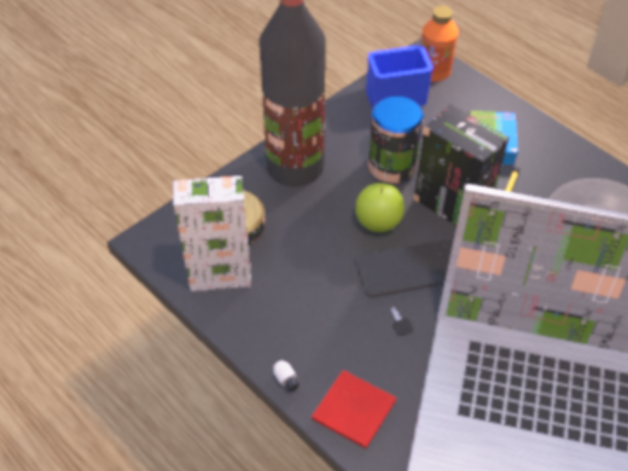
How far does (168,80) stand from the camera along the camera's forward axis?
2.471 meters

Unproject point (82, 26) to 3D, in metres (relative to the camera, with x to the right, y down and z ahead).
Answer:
(-0.694, -0.622, 2.621)

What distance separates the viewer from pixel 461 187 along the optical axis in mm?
1182

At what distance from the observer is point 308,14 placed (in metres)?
1.101

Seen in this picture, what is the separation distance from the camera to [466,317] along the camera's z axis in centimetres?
111.0

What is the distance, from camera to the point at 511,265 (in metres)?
1.037

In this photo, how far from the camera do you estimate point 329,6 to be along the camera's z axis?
8.826 feet

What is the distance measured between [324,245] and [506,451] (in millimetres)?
387

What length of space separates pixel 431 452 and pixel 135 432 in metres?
0.940

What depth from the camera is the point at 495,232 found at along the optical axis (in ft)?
3.318

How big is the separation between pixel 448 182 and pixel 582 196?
0.220 meters

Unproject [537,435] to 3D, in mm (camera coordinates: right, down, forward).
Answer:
(269, 241, 1018)

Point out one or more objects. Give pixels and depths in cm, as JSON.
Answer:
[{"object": "bottle", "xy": [440, 42], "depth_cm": 137.7}, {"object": "can", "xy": [395, 139], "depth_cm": 121.9}, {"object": "box", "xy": [457, 161], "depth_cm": 115.6}, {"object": "laptop", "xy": [585, 366], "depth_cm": 107.9}]

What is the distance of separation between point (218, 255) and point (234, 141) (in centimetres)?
124.1

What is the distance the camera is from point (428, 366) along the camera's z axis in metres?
1.081
